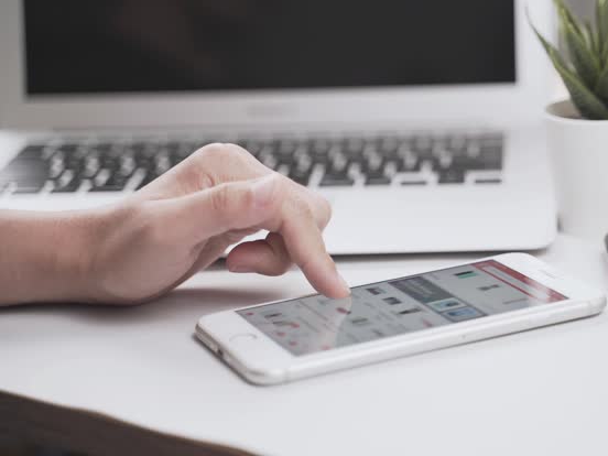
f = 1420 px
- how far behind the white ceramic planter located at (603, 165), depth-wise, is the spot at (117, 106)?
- 13.8 centimeters
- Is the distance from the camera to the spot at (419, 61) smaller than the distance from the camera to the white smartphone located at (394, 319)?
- no
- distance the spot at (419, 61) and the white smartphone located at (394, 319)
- 25.7 centimeters
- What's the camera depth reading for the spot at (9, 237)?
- 55.4 centimeters
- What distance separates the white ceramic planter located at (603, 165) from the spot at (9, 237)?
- 25.0 centimeters
